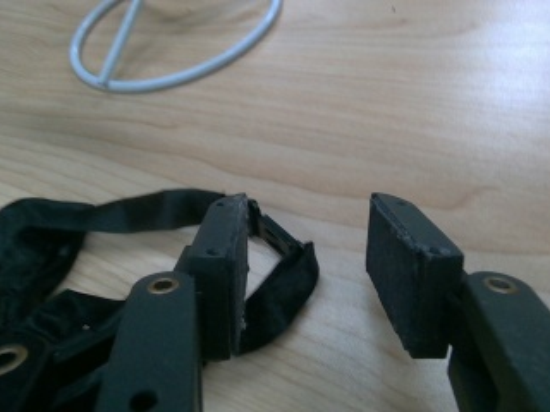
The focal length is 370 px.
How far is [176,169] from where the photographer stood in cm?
16.4

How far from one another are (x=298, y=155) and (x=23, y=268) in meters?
0.110

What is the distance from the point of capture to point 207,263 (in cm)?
7.2

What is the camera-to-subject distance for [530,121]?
0.140 m

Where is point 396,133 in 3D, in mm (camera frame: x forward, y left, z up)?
(150, -49, 30)

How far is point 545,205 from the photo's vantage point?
121 millimetres

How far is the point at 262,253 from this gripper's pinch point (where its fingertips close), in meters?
0.027

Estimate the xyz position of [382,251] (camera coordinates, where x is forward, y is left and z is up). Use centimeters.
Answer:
(8.9, -2.6, -1.1)

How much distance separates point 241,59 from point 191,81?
29 millimetres

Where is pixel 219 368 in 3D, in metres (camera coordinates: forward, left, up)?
(0.114, 0.017, -0.050)

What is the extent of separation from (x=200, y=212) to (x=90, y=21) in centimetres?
20.1

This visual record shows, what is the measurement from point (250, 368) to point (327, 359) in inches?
0.92

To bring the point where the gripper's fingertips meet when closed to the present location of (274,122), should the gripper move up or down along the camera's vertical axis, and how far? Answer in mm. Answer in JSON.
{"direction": "up", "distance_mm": 44}

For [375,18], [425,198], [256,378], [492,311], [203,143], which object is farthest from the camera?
[375,18]

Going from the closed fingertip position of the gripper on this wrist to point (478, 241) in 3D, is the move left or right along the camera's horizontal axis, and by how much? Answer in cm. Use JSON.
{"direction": "right", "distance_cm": 5.6}

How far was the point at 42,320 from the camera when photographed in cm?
11.2

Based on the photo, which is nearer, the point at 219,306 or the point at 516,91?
the point at 219,306

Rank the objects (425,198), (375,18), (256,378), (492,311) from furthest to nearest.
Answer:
(375,18), (425,198), (256,378), (492,311)

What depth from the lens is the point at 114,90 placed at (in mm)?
203

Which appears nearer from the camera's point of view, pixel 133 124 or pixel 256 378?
pixel 256 378

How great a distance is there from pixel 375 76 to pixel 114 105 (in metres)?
0.134

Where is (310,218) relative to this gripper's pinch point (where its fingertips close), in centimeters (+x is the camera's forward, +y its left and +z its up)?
(2.4, -0.3, 0.2)

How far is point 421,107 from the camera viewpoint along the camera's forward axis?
6.09 inches

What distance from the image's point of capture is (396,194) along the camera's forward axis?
13.5 centimetres

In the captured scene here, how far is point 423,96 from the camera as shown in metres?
0.158

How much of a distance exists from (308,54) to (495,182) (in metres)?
0.110
